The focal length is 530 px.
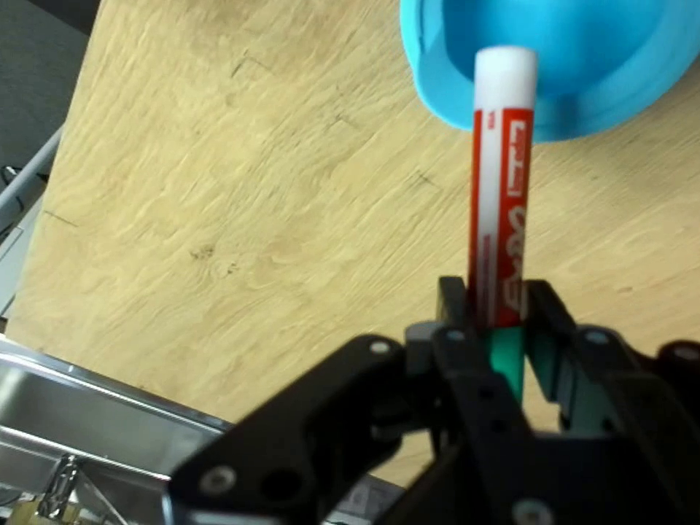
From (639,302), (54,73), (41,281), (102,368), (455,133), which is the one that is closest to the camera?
(455,133)

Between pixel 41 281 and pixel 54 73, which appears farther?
pixel 54 73

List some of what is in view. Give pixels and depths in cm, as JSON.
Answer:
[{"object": "pen", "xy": [500, 197], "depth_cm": 15.0}, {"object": "bowl", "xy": [617, 109], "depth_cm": 18.1}]

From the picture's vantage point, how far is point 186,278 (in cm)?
47.1

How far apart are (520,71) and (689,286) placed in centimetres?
26.9

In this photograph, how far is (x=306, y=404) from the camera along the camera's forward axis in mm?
101

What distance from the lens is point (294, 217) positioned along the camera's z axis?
0.383 metres

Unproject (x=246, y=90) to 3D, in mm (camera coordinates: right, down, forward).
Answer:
(-58, -97, 308)

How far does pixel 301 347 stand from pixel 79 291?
215 mm

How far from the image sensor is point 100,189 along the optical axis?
1.320 feet

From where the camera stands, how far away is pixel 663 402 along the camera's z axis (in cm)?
9.2

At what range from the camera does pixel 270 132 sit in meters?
0.328

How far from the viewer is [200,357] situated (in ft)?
1.930

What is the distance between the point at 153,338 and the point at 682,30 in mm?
536

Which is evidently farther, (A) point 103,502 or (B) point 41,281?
(A) point 103,502

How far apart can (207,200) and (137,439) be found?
0.712m

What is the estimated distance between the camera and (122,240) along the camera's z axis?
0.446m

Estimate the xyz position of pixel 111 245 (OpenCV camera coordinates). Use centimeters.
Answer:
(-19.4, -1.4, 45.5)
